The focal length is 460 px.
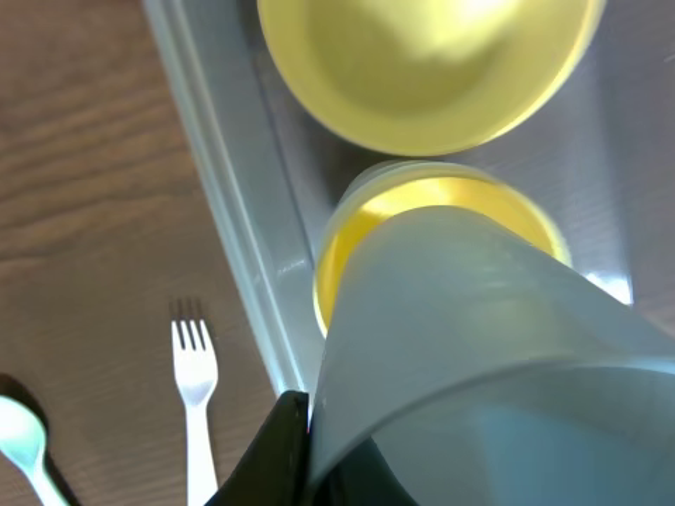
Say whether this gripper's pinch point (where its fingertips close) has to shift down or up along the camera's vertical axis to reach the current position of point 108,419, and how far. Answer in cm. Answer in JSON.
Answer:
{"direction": "down", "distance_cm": 7.1}

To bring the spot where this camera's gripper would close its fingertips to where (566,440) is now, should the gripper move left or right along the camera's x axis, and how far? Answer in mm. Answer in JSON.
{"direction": "right", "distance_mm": 63}

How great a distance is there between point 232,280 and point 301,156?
0.258 feet

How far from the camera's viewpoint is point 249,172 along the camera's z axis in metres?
0.24

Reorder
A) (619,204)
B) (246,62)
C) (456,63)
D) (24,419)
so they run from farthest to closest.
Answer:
(24,419) > (619,204) > (246,62) > (456,63)

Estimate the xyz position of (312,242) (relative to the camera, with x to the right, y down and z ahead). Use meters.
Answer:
(-0.014, -0.006, 0.248)

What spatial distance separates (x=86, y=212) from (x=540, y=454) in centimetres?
23.8

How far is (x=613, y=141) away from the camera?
23.6 centimetres

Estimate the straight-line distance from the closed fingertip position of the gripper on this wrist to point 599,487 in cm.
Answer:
7.0

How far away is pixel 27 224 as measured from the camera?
243 mm

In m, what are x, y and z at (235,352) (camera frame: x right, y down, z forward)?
(-0.060, 0.058, 0.265)

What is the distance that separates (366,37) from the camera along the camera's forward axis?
0.20 m

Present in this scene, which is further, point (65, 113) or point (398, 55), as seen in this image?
point (65, 113)

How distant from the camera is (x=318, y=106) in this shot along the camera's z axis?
0.576 ft

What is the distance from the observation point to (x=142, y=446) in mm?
281

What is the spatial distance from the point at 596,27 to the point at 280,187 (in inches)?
6.66

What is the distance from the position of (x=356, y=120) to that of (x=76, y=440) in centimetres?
26.5

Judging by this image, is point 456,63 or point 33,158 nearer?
point 456,63

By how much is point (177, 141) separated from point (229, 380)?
0.14m

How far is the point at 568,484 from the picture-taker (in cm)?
10.9

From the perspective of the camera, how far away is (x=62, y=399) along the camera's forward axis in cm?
27.3

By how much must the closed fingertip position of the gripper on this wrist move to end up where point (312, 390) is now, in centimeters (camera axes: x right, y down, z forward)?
(-0.8, 4.8, 17.7)

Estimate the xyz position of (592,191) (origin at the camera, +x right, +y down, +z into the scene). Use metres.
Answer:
(0.130, -0.031, 0.242)

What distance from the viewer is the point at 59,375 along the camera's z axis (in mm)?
268

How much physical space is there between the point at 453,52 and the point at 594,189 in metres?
0.10

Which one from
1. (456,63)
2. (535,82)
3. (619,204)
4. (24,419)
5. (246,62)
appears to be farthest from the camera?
(24,419)
